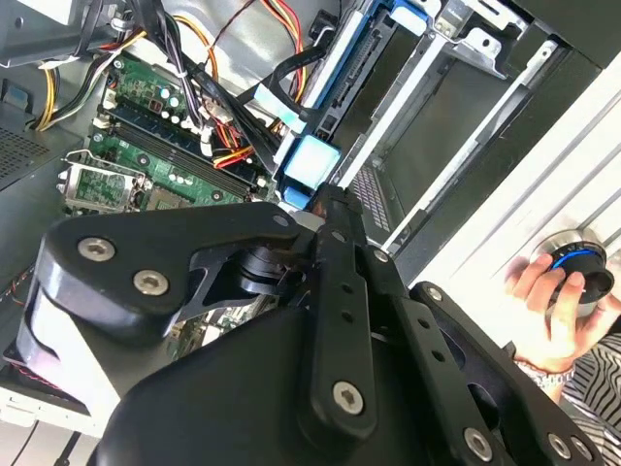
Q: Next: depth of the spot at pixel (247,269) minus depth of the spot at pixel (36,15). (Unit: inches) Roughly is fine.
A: -4 inches.
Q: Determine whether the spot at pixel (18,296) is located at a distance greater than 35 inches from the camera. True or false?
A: False.
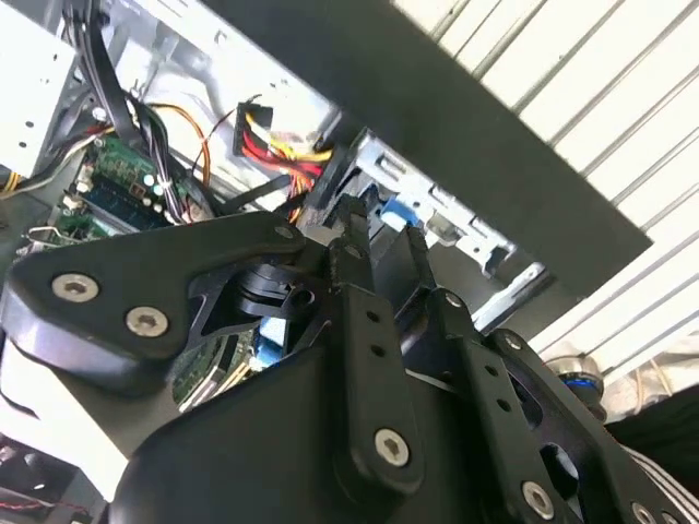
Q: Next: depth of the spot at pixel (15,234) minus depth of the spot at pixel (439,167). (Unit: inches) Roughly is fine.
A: 6 inches.
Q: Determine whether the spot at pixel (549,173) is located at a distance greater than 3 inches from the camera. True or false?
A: True.
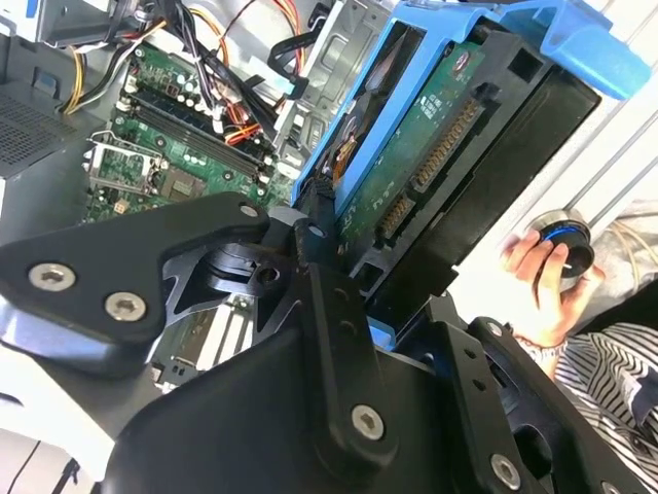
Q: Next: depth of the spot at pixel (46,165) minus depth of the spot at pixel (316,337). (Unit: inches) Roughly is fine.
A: 10 inches.
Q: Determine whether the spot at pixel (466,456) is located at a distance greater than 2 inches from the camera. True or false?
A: True.
